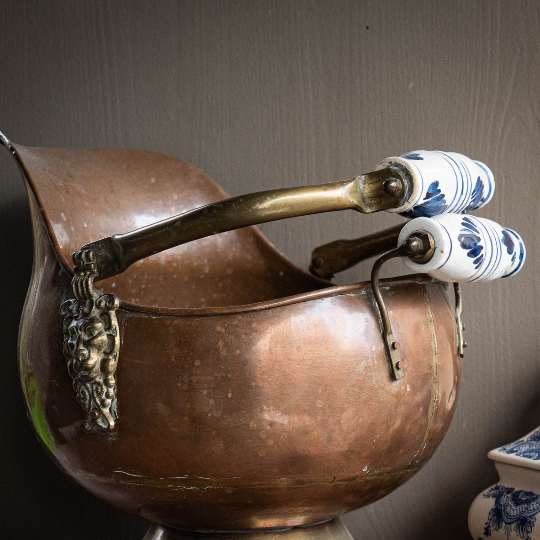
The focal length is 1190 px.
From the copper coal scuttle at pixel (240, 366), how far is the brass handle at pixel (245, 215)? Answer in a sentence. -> I'd say 6.9 centimeters.
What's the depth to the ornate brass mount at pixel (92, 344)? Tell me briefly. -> Estimated at 55.8 centimeters.
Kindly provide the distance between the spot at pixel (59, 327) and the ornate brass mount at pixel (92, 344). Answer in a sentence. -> That's roughly 3.3 centimeters.
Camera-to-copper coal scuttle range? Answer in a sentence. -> I'd estimate 54.9 centimeters.
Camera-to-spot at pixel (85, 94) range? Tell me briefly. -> About 76.6 centimeters.
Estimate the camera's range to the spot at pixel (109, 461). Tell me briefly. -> About 57.3 centimeters.
